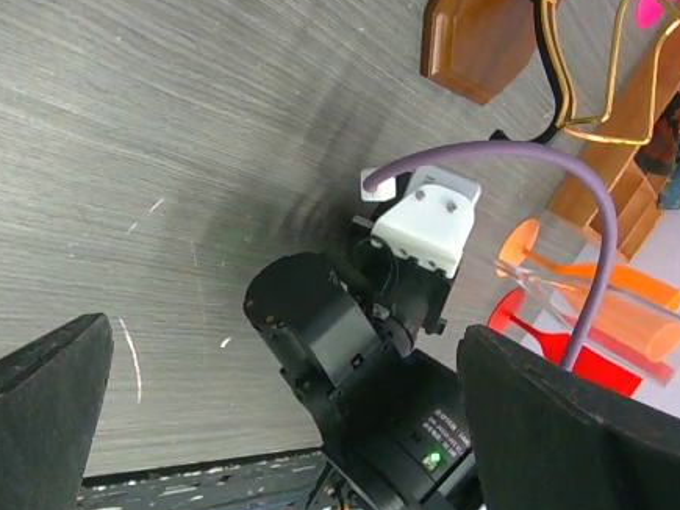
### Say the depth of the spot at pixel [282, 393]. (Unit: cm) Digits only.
52.1

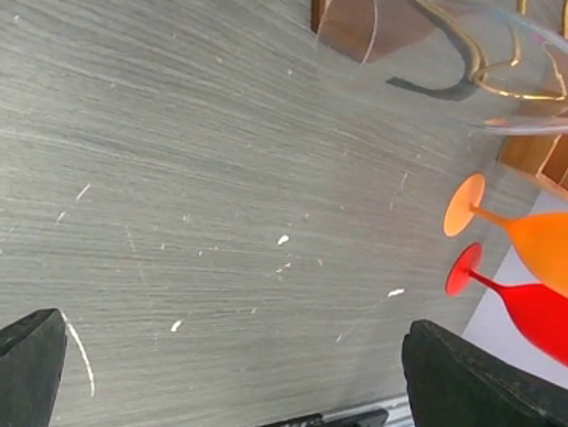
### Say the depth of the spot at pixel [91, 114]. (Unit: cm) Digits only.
29.6

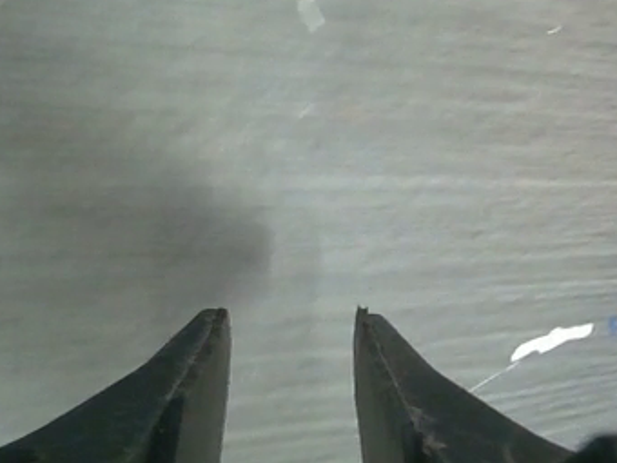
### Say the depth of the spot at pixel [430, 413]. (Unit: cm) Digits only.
9.0

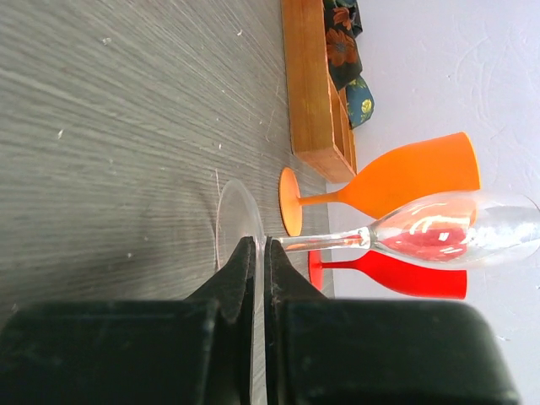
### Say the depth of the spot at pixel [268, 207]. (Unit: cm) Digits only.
29.0

